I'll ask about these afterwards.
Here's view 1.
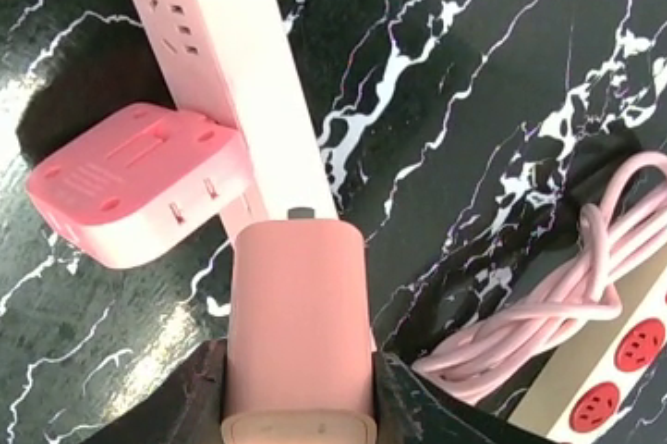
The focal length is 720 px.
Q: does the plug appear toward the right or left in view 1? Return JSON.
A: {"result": "left"}
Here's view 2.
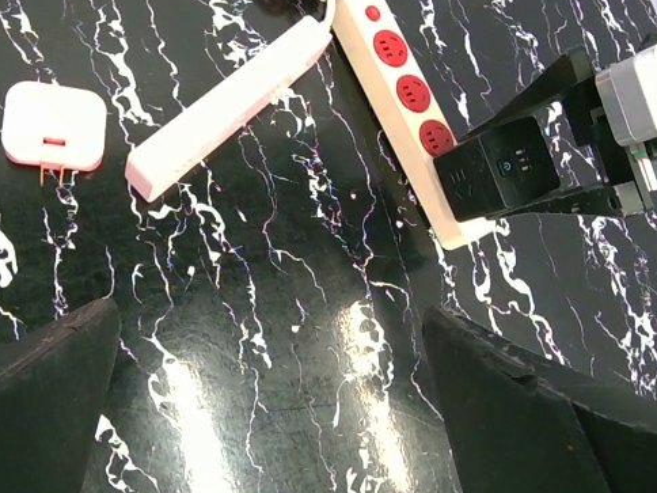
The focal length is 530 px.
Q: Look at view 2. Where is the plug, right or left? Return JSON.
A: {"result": "right"}
